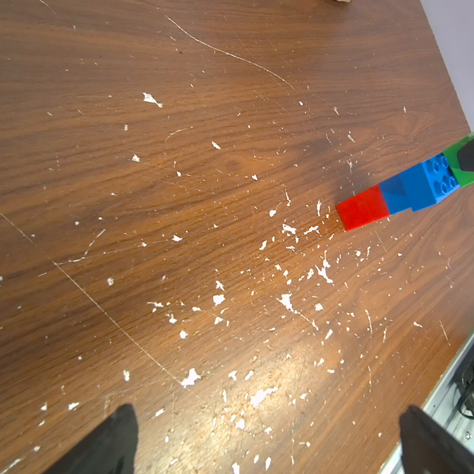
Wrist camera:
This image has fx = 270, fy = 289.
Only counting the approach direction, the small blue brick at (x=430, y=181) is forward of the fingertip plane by 5.7 inches.
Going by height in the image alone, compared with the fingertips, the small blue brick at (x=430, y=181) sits higher.
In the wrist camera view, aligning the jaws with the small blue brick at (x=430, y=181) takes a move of 5.1 inches right and 1.5 inches up.
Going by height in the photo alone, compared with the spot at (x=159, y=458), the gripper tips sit higher.
